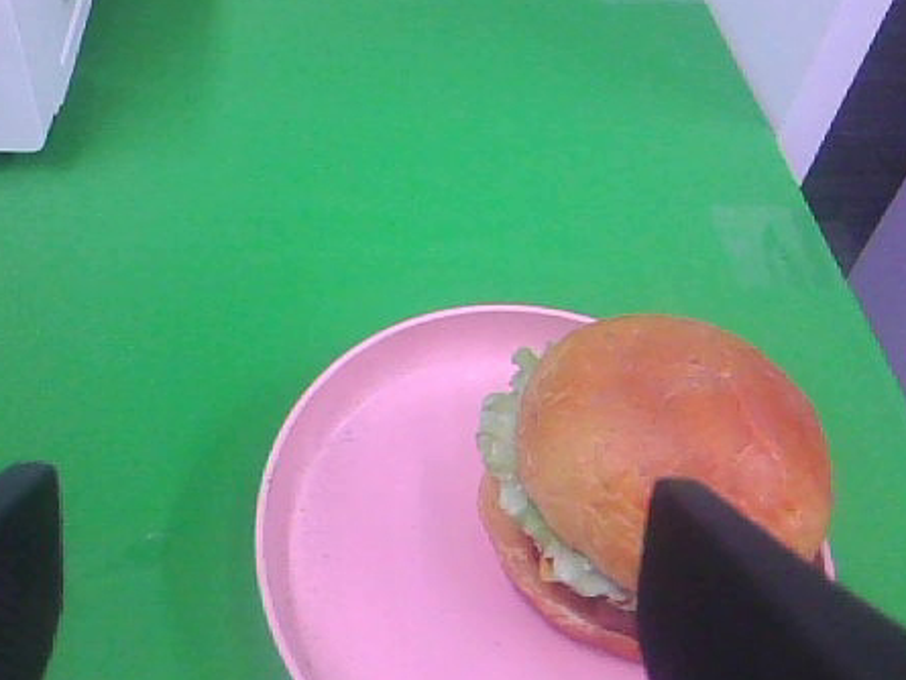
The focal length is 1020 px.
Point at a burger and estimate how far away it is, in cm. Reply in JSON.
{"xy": [652, 463], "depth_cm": 30.3}
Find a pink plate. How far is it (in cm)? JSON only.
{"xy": [383, 581], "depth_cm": 36.6}
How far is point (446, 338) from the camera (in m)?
0.429
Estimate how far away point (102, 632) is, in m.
0.351
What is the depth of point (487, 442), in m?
0.358
